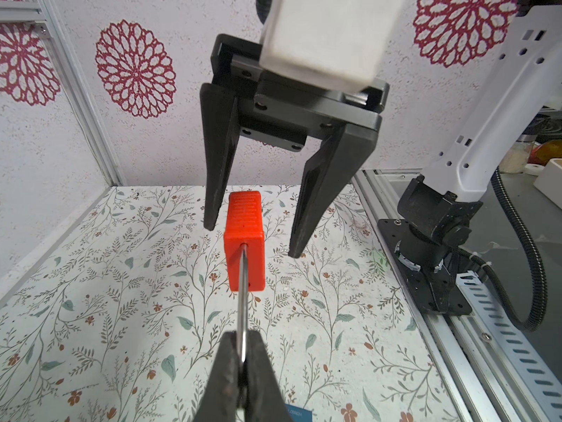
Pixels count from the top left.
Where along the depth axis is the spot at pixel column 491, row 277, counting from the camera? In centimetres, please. The spot at pixel column 491, row 277 sits about 44.3 cm away.
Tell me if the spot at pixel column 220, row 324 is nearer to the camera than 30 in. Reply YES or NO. YES
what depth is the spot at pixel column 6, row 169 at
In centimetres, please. Close to 39.3 cm.
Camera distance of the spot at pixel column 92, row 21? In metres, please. Roughly 0.479 m.
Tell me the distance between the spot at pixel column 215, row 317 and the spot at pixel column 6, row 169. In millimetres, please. 514 mm or so.
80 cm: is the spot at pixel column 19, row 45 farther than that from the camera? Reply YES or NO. NO
